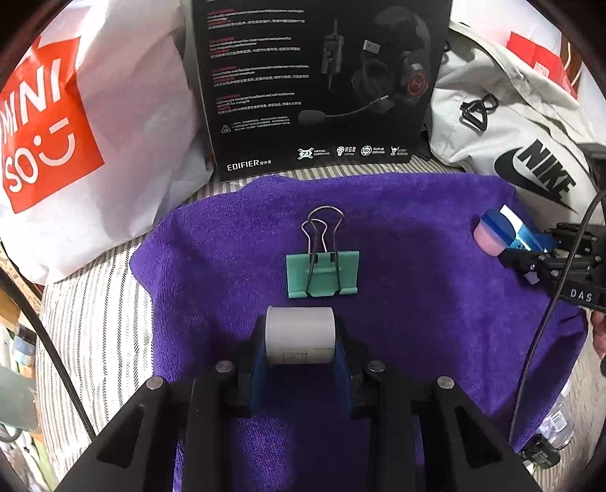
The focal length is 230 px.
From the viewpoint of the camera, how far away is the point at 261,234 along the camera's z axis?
14.5 centimetres

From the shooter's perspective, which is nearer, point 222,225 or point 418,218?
point 222,225

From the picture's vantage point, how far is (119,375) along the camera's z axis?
3.88 inches

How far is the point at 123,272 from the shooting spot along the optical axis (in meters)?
0.14

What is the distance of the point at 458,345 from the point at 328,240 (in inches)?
4.52

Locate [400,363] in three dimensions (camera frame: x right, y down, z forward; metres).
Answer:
(0.056, 0.066, 0.112)

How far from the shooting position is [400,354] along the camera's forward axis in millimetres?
115

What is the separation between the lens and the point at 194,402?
0.169 feet

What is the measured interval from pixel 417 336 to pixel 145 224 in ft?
0.67

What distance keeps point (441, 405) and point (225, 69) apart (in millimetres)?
209

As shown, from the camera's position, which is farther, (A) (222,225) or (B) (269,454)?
(A) (222,225)

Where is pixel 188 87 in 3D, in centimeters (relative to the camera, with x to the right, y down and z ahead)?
(-7.9, -11.4, 12.1)

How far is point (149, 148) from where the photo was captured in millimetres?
115

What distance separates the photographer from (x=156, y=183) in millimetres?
138

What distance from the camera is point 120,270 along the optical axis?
144 mm

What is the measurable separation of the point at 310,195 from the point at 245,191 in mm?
41

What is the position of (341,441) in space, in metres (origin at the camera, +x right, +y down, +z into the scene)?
(0.020, 0.099, 0.086)

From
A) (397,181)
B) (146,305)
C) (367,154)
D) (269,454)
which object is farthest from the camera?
(367,154)

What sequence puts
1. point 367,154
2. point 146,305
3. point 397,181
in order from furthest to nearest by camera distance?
1. point 367,154
2. point 397,181
3. point 146,305

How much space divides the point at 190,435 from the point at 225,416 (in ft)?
0.05

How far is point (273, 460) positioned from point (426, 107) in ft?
0.99

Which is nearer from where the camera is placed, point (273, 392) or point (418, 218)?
point (273, 392)

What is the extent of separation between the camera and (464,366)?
0.354ft
